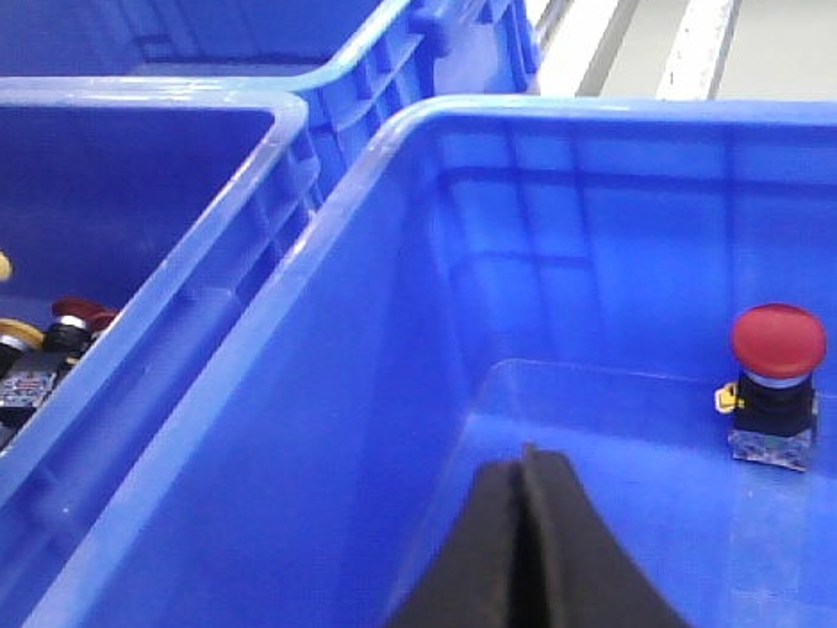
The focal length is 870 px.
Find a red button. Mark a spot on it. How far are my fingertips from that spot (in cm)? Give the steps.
Where the fingertips would meet: at (524, 522), depth ≈ 11.7 cm
Red button: at (775, 338), depth ≈ 34.5 cm
Ahead = object depth - fingertip depth = 34.5 - 11.7 = 22.8 cm
Right of the fingertips ≈ 10.0 cm
Down from the fingertips ≈ -1.1 cm
Total distance = √(ahead² + right² + down²) = √(22.8² + 10.0² + (-1.1)²) = 24.9 cm
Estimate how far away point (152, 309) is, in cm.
28.3
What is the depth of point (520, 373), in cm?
44.8
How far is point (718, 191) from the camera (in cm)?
34.6
